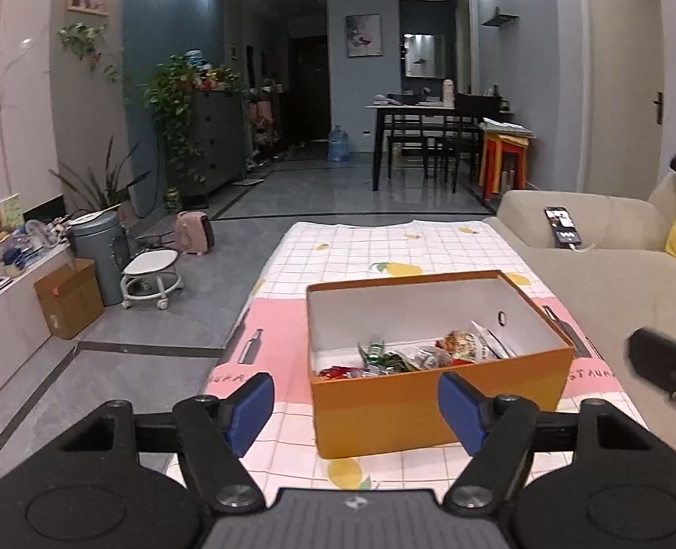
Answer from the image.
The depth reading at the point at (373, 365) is 50.2 centimeters.
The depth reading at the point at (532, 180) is 272.2 centimeters.
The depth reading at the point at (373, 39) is 448.7 centimeters.
